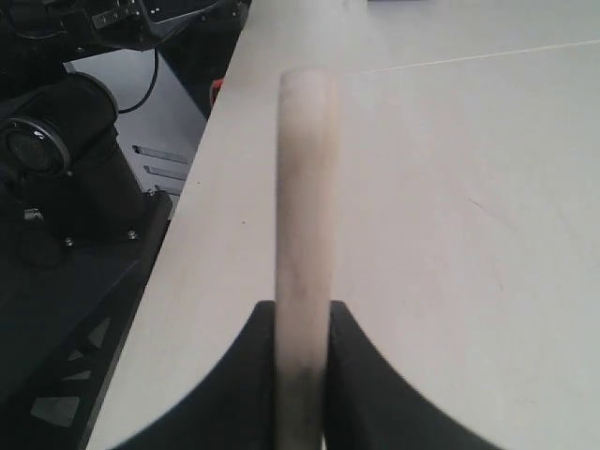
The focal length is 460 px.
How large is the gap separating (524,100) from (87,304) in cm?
59.3

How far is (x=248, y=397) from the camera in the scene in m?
0.074

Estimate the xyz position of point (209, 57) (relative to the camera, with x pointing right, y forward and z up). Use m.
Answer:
(-0.239, 1.243, 0.401)

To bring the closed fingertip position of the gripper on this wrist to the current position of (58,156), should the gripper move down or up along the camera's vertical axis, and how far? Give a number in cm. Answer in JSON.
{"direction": "up", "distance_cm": 7.7}

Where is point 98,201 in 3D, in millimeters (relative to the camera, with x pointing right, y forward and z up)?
(-203, 471, 6)

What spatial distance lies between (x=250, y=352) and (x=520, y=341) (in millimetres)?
341

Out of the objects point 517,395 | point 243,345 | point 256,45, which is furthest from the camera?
point 256,45

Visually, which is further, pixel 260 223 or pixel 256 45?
pixel 256 45

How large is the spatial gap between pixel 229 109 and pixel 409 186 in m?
0.357

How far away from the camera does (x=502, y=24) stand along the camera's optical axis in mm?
838

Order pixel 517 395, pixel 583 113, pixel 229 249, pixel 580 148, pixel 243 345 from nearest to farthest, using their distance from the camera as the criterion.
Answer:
pixel 243 345 < pixel 517 395 < pixel 229 249 < pixel 580 148 < pixel 583 113

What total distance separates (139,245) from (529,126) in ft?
1.602

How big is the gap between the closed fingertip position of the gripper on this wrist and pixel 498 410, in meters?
0.275

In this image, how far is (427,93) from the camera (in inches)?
27.17

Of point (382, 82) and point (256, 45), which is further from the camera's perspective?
point (256, 45)

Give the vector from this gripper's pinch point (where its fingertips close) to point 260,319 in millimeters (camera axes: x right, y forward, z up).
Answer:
(-8, -17, 7)

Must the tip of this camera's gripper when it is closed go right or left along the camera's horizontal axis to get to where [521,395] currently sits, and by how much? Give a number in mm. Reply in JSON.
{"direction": "right", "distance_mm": 160}

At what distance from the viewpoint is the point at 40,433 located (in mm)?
502

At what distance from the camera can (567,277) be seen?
405mm

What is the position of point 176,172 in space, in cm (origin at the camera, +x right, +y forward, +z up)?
(-40.6, 153.7, 11.7)

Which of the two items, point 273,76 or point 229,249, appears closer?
point 229,249

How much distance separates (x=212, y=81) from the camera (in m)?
1.323

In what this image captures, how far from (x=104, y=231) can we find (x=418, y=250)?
0.324 m

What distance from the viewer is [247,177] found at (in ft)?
1.950

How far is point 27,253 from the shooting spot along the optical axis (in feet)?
1.646

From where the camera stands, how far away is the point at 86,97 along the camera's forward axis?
44.7 cm

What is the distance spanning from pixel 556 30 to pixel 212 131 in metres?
0.600
